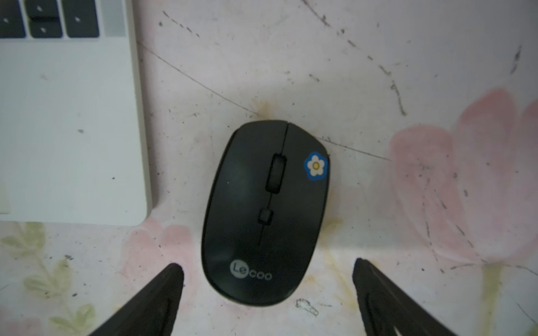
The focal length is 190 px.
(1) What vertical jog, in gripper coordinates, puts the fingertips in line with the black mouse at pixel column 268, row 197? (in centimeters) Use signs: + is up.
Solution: 3.3
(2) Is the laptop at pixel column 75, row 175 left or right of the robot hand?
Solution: left
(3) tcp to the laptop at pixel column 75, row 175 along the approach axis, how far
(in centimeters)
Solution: 2.9
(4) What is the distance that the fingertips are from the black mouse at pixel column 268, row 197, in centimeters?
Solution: 3.6
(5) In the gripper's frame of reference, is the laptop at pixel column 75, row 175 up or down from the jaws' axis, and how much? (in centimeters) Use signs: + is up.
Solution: 3.5
